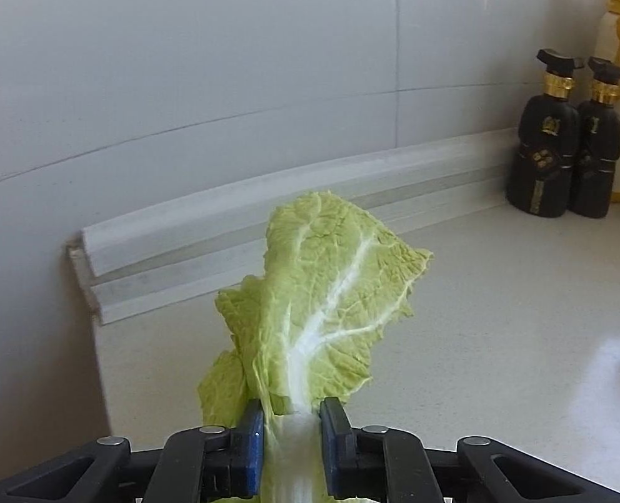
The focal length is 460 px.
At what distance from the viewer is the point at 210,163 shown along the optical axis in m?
0.306

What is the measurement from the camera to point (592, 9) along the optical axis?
0.394 m

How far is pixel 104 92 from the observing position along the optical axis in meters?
0.252

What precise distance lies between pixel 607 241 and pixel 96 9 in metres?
0.435

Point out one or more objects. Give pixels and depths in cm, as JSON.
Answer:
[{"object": "desk", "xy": [542, 316], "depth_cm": 28.7}, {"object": "cabbage leaf", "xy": [324, 296], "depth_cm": 13.1}]

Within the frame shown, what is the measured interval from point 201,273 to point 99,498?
0.860 ft

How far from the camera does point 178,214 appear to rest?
11.89 inches

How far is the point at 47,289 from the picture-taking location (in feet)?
0.947

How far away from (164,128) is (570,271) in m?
0.312

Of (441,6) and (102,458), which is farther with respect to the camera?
(441,6)

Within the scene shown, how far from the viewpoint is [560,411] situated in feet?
0.722

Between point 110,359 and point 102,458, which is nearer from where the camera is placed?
point 102,458

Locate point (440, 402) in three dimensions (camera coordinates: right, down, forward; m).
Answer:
(0.070, 0.078, 0.232)

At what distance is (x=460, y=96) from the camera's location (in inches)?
14.74

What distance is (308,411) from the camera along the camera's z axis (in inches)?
4.51

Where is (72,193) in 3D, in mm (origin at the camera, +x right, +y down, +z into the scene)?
(-149, -40, 269)

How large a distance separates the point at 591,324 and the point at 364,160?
0.675ft

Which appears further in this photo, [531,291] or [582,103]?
[582,103]
